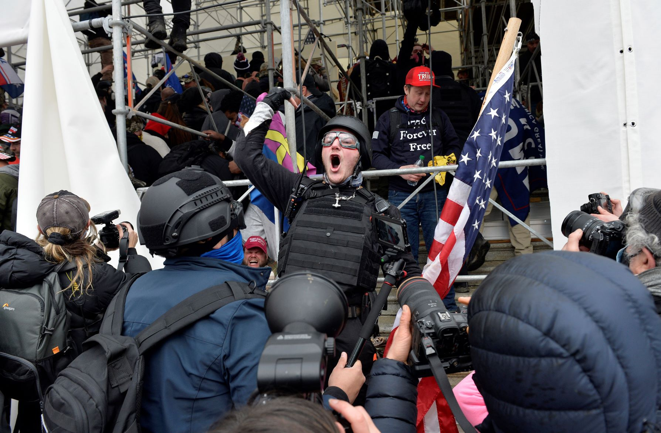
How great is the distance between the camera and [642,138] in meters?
2.72

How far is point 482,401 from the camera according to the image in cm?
168

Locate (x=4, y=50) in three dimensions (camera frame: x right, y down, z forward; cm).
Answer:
(-585, -299, 879)

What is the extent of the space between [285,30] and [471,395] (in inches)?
112

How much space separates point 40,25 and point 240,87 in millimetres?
4926

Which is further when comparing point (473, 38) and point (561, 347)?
point (473, 38)

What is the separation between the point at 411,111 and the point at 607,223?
2717mm

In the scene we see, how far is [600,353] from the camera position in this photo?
81cm

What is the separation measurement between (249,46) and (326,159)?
14.3m

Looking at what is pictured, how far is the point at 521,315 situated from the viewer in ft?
2.83

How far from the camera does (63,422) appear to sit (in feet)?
4.32

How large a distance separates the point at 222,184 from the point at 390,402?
0.93 m

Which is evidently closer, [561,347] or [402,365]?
[561,347]

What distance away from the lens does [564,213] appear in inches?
113

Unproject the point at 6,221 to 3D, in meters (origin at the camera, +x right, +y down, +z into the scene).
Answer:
(-2.47, 0.04, 3.72)

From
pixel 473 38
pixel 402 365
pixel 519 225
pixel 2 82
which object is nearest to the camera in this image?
pixel 402 365

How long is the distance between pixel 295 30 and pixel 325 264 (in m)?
6.79

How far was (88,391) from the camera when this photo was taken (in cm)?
135

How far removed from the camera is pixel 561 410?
840 mm

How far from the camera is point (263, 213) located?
4062mm

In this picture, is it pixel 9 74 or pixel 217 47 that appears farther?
pixel 217 47

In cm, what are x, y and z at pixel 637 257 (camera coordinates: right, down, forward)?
(97, 13, 154)

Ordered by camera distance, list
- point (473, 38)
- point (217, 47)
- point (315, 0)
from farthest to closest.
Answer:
point (217, 47) > point (315, 0) > point (473, 38)
